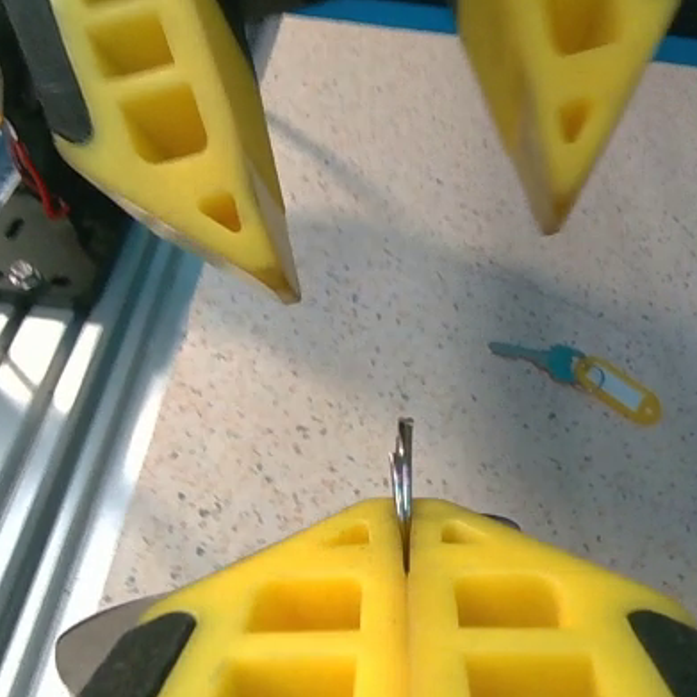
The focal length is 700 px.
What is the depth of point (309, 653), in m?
0.059
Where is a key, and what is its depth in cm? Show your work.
Position in the image: (557, 360)
Opposite edges: (497, 342), (575, 368)
Span in the image = sqrt((575 - 497)**2 + (368 - 342)**2) = 82 px
Physical span ~ 4.3 cm
Depth = focal length * physical span / span in the image = 700 * 4.3 / 82 = 36.7 cm
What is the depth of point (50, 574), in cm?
27.4
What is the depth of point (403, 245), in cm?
42.2
